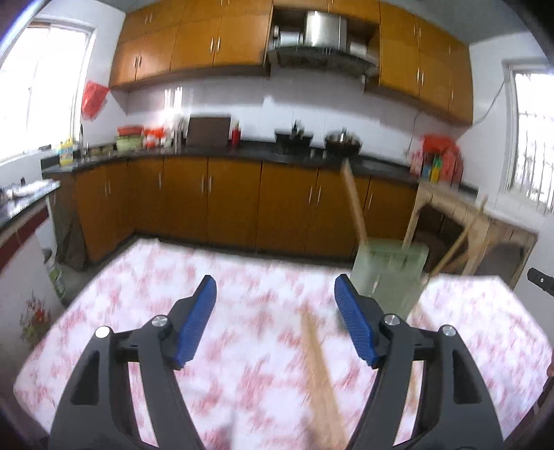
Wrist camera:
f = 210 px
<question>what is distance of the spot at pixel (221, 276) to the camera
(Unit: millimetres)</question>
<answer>415mm.</answer>
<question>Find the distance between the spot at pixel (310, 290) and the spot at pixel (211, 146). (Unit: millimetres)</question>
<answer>1689mm.</answer>
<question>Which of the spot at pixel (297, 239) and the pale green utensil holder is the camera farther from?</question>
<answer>The spot at pixel (297, 239).</answer>
